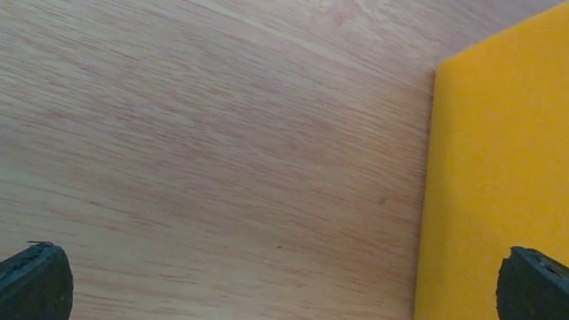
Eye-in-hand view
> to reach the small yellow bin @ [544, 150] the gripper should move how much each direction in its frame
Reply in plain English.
6.9 cm right, 0.9 cm up and 3.5 cm forward, relative to the hand.
